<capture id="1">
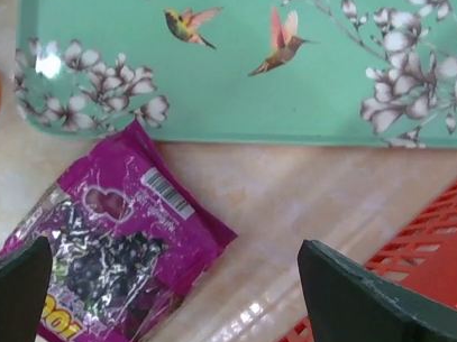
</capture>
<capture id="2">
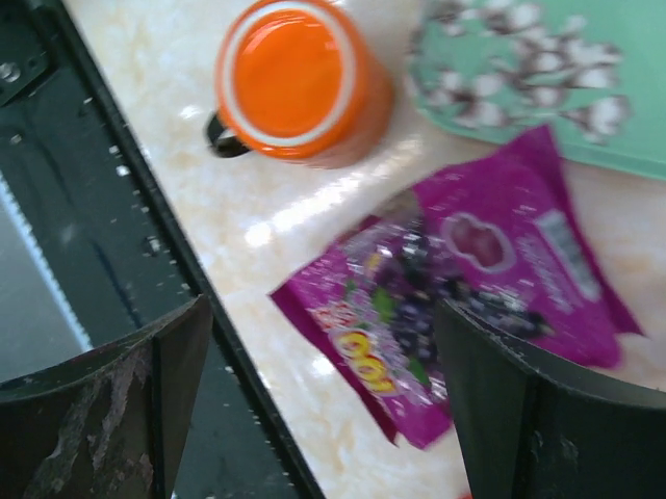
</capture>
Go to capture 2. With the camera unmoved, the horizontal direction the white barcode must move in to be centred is left.
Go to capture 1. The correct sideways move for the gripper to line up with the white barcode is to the left.
